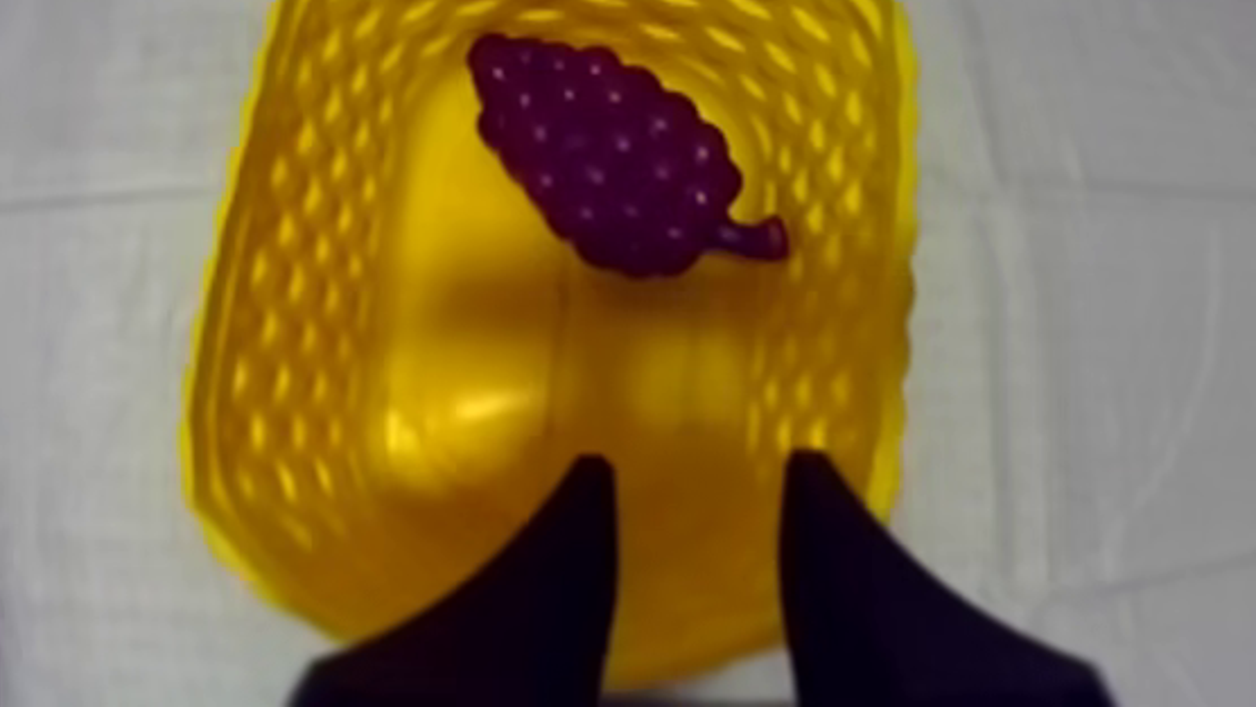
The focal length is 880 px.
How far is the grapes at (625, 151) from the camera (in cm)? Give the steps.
True span ≈ 6.4 cm
Edge pixels: (542, 215), (689, 103)
Span in pixels = sqrt((689 - 542)^2 + (215 - 103)^2) = 185 px
Depth = focal length * true span / span in pixels = 880 * 6.4 / 185 = 30.4 cm
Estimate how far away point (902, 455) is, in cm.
31.8
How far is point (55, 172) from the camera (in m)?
0.289
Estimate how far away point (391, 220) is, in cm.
29.6
